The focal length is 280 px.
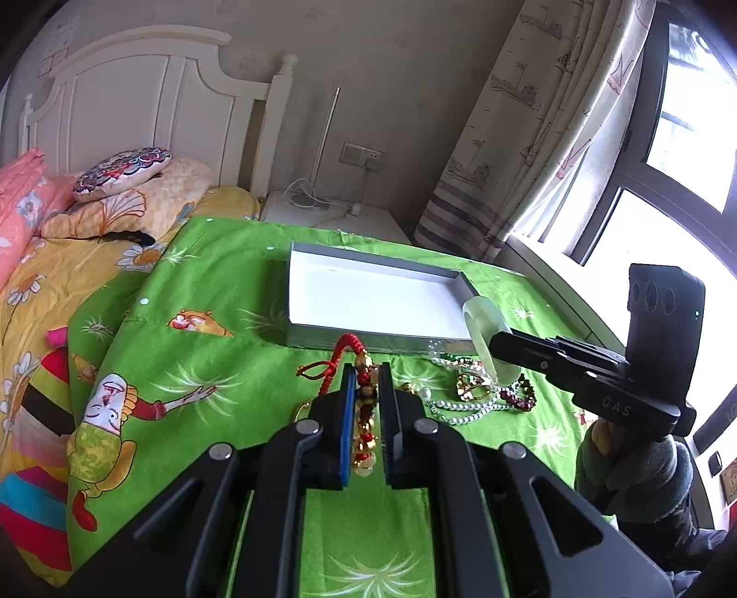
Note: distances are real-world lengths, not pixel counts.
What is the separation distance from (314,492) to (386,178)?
1.178m

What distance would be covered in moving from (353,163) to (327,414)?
1.148m

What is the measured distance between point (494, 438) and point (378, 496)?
0.477ft

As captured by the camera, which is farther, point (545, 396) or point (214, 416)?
point (545, 396)

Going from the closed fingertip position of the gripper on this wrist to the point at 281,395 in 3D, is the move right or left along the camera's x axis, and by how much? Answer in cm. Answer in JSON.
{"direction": "left", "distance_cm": 7.5}

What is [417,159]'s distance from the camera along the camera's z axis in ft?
3.612

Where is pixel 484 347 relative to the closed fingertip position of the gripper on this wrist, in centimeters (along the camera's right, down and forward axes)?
(8.2, -0.3, 5.5)

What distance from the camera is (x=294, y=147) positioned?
0.966 meters

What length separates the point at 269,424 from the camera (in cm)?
20.7

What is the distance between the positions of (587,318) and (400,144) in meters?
0.951

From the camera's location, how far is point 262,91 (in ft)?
2.489

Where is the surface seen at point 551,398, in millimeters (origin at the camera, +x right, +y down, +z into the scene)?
(265, 138, 329)

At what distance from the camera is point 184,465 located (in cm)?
15.1

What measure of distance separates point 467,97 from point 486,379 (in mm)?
1197

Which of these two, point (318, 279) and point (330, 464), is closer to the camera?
point (330, 464)

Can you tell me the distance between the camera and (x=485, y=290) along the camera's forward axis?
20.77 inches

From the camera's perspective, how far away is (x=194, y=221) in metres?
0.412

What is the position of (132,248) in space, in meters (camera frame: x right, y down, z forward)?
(-0.619, -0.145, 0.551)

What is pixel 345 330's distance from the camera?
27.6 cm

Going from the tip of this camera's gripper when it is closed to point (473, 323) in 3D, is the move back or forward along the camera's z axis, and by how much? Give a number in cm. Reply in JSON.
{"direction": "forward", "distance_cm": 6.6}

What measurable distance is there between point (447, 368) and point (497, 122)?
88.6cm

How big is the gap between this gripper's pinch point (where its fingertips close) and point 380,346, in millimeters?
172

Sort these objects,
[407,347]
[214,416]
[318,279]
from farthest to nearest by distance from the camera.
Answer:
[318,279] → [407,347] → [214,416]

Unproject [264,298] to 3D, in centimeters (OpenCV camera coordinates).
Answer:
(-12.3, -0.6, 32.3)

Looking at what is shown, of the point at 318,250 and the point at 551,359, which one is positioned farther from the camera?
the point at 318,250

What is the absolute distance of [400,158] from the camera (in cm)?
108.4

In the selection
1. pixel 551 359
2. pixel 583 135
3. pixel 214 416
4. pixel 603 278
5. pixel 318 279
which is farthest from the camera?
pixel 603 278
